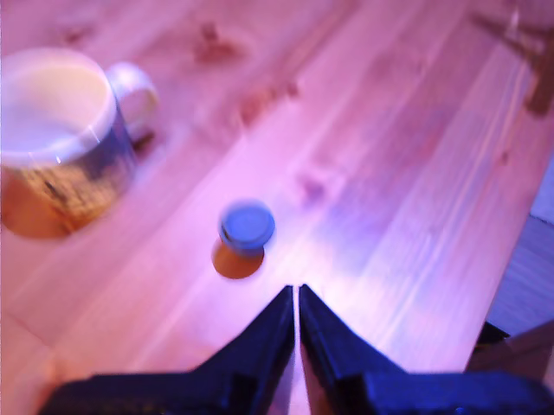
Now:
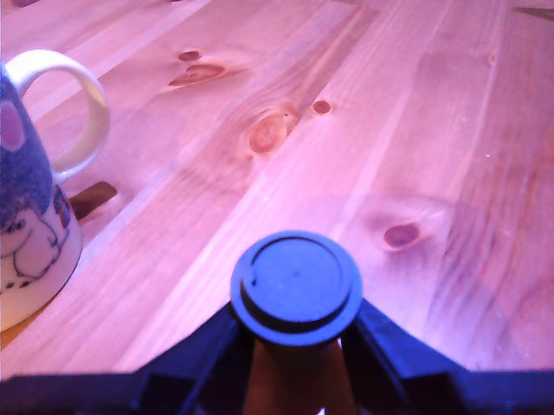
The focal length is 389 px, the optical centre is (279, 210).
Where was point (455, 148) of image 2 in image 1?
[367, 136]
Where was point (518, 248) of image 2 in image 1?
[373, 204]
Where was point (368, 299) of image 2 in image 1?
[284, 219]
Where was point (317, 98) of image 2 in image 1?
[292, 83]
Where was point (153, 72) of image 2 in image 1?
[183, 42]
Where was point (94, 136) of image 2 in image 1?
[148, 106]
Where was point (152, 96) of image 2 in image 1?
[181, 64]
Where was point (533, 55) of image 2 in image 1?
[457, 66]
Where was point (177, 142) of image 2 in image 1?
[195, 105]
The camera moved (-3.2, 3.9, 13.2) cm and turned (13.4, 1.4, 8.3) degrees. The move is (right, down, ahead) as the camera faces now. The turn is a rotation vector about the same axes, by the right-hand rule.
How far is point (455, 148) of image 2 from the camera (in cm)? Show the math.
Match in image 1: (367, 136)
Lens distortion: small
Corrected for the turn = (367, 136) rotated by (-13.4, -1.4, -8.3) degrees = (351, 217)
Disparity in x = 351 - 455 = -104 px
Pixels from centre = 351 - 279 = 72 px
Depth = (focal length × move right - pixels from centre × move ahead) / disparity = (389 × (-3.2) - 72 × 13.2) / (-104) = (-1244.8 - 950.4) / (-104) = -2195.2 / (-104) = 21.1 cm
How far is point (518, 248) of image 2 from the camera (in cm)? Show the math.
Match in image 1: (373, 204)
Lens distortion: small
Corrected for the turn = (373, 204) rotated by (-13.4, -1.4, -8.3) degrees = (370, 283)
Disparity in x = 370 - 518 = -148 px
Pixels from centre = 370 - 279 = 91 px
Depth = (focal length × move right - pixels from centre × move ahead) / disparity = (389 × (-3.2) - 91 × 13.2) / (-148) = (-1244.8 - 1201.2) / (-148) = -2446 / (-148) = 16.5 cm
